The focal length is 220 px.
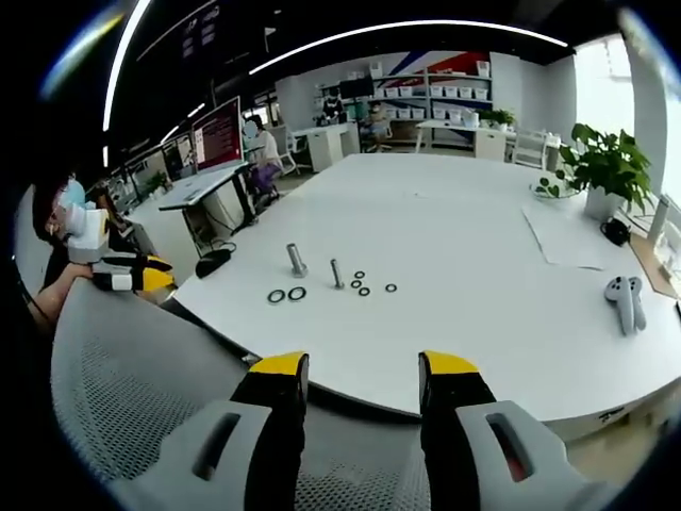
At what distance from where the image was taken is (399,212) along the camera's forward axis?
0.59m

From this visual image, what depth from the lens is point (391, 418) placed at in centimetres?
21.9

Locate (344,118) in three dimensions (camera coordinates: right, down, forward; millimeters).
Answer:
(-246, -3156, 4633)

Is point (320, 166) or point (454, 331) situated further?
point (320, 166)

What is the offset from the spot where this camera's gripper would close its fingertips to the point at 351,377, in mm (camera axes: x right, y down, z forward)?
(-15, 108, 131)

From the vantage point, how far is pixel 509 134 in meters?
2.28

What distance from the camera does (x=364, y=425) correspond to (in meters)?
0.22

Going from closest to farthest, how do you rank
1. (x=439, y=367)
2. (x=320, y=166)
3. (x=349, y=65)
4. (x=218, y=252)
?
(x=439, y=367), (x=218, y=252), (x=320, y=166), (x=349, y=65)

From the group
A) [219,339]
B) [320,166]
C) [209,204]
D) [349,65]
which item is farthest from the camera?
[349,65]

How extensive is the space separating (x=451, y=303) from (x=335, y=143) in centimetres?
394.2

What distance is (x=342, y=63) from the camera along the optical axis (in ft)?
14.33

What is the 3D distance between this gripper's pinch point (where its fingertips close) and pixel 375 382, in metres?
0.16

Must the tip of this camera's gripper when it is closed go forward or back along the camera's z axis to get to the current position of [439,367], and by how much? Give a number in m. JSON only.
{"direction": "back", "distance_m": 0.045}

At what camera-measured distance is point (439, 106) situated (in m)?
4.39

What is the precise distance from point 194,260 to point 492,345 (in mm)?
2324

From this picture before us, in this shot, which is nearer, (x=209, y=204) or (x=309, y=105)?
(x=209, y=204)

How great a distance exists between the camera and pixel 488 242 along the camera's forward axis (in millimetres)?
437

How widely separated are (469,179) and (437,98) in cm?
521.8

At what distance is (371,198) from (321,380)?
1.815 feet

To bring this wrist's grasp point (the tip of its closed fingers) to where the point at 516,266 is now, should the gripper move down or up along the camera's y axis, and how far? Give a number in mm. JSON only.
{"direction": "up", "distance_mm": 26}

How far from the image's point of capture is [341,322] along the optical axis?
0.34 m

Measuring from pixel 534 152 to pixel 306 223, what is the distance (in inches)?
138.66

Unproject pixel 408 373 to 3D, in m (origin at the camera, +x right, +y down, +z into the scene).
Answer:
(0.069, 0.156, 0.253)

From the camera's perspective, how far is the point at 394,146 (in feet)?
16.73

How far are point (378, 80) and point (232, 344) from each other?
6442 mm

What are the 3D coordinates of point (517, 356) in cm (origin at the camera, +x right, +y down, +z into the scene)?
(23.1, 14.8, 22.9)

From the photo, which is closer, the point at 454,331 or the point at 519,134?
the point at 454,331
